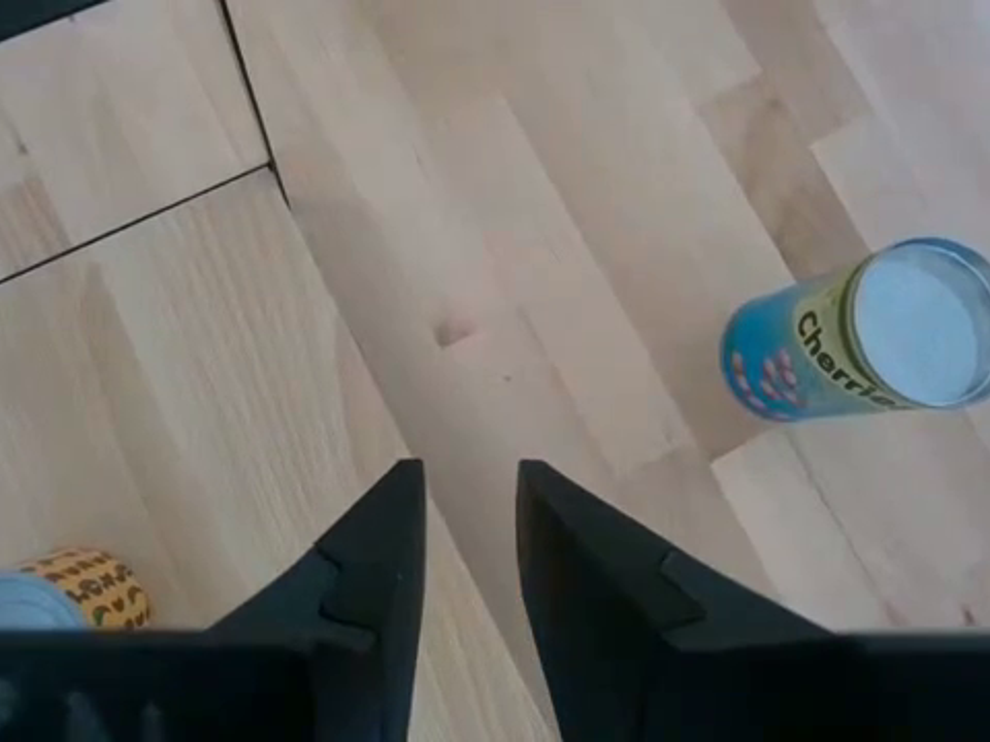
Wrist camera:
> What is the lateral distance, with direction, from the gripper tips to the can at x=885, y=336 in cm? Round it.
17 to the right
> distance camera the can at x=885, y=336
(in cm) Round it.
25
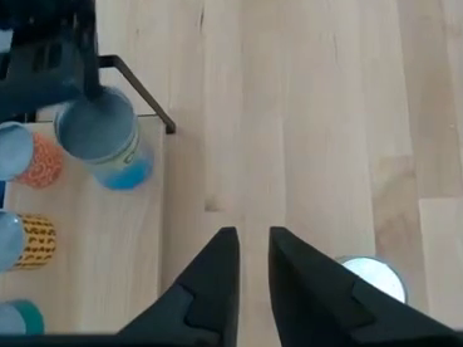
> What is the lateral distance, with direction, from the gripper tips to the orange-patterned can at x=14, y=236 in cm? Round it.
22 to the left
> distance camera the orange-patterned can at x=14, y=236
(in cm) Round it.
41
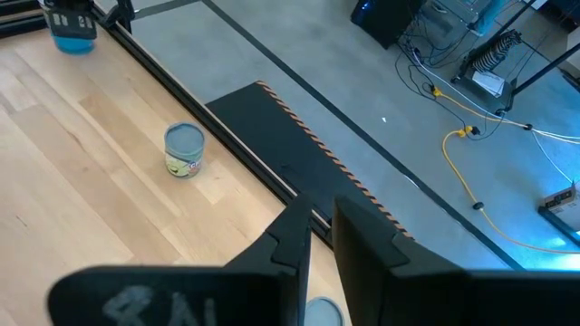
> What is the lateral distance, with direction, from the gripper tips to the round grey-topped can at x=184, y=135 in cm? Round it.
19 to the left
> distance camera the round grey-topped can at x=184, y=135
(in cm) Round it.
48
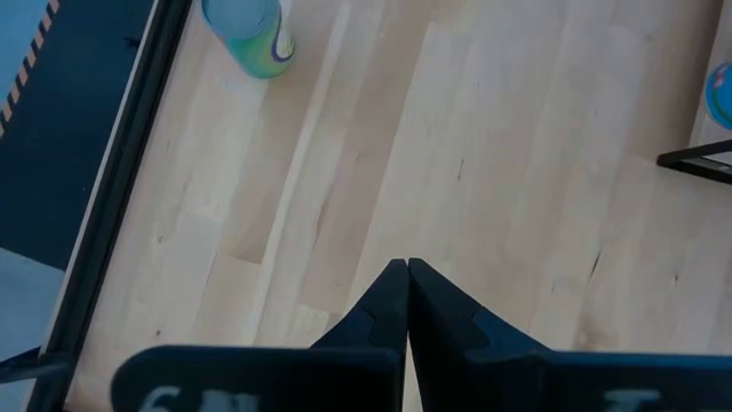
> What is the lateral distance, with direction, from the gripper tips to the can at x=245, y=22 in cm? Round it.
11 to the left
> distance camera the can at x=245, y=22
(in cm) Round it.
30
